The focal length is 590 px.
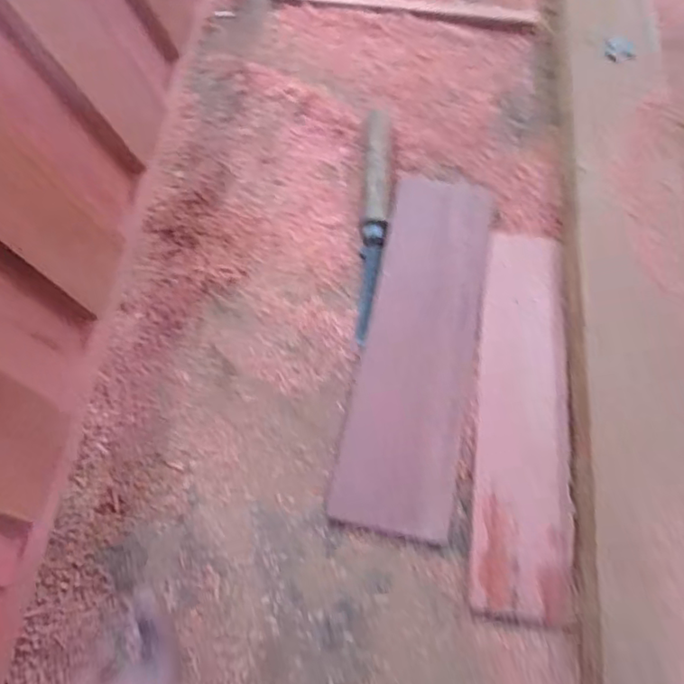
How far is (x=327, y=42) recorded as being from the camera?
2.507 ft

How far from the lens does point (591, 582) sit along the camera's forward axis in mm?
435

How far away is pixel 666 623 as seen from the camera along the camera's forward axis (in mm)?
410

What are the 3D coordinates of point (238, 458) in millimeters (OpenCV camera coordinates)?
(-88, 99, 495)

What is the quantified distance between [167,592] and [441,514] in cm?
22.0

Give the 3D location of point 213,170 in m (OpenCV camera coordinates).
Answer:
(-0.143, -0.190, 0.650)

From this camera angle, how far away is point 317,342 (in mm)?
548

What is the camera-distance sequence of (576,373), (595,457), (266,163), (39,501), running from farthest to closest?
(266,163)
(576,373)
(595,457)
(39,501)

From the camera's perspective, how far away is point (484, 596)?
0.437 meters

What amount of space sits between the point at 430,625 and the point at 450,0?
74.4 cm

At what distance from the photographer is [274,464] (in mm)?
495

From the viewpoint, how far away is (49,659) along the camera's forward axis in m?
0.412

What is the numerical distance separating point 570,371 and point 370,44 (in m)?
0.482

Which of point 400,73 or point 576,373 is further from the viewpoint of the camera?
point 400,73

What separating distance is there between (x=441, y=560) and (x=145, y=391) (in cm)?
28.6

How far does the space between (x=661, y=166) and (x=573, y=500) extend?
0.367 meters

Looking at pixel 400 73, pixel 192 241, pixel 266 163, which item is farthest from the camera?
pixel 400 73

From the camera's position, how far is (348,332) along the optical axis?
21.82 inches

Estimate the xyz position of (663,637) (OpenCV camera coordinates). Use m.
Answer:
(0.210, 0.194, 0.405)

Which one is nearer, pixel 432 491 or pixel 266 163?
pixel 432 491

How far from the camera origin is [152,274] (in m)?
0.574

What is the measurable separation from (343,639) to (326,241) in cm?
36.4

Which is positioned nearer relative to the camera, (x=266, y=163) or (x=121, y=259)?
(x=121, y=259)
